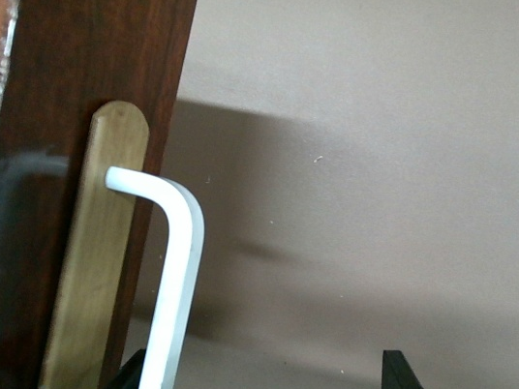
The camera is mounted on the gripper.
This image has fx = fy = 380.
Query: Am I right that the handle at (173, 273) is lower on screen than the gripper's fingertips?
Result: No.
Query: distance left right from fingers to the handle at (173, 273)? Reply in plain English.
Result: The lateral offset of the handle at (173, 273) from the gripper fingertips is 2.6 cm left.
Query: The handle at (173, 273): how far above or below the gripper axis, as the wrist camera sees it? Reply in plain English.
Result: In the wrist view, the vertical jog that puts the tool tip in line with the handle at (173, 273) is 5.1 cm up.
